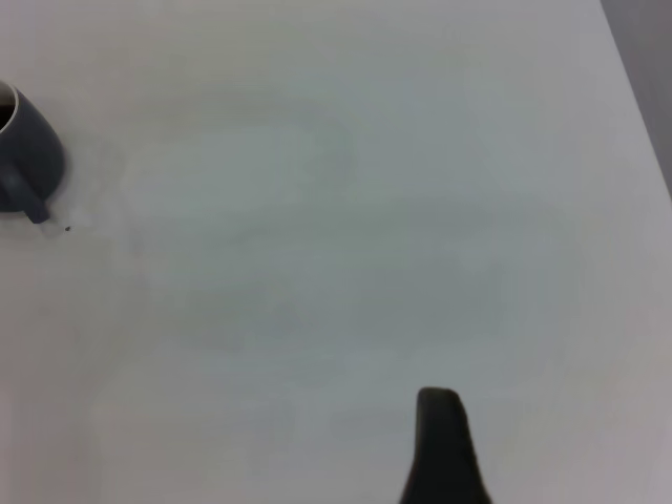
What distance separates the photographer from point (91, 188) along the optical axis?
0.57m

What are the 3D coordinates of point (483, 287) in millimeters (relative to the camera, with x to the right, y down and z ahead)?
(123, 24, 515)

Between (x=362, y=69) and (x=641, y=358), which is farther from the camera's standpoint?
(x=362, y=69)

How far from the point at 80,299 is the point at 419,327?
27.1cm

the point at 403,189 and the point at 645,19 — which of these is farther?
the point at 645,19

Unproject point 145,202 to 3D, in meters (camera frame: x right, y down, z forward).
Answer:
(-0.162, -0.048, 0.560)

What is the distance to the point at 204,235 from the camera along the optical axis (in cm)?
54.3

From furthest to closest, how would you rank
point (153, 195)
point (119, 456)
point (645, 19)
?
point (645, 19) > point (153, 195) > point (119, 456)

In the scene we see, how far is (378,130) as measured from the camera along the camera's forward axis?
597 mm

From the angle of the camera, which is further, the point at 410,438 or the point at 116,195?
the point at 116,195

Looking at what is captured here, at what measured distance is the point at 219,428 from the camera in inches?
18.17

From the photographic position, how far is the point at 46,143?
1.793ft

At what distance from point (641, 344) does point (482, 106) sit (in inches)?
10.16

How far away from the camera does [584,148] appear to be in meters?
0.58

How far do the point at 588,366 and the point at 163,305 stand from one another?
330 millimetres

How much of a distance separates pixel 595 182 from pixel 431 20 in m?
0.24

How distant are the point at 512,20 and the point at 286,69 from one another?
0.790 feet

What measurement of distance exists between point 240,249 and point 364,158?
143mm

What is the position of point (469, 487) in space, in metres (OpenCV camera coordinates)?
(0.020, 0.033, 0.092)

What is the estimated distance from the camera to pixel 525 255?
529 millimetres

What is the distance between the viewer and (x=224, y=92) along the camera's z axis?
623mm

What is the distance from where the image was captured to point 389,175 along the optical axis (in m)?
0.57

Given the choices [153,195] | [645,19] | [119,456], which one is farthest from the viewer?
[645,19]
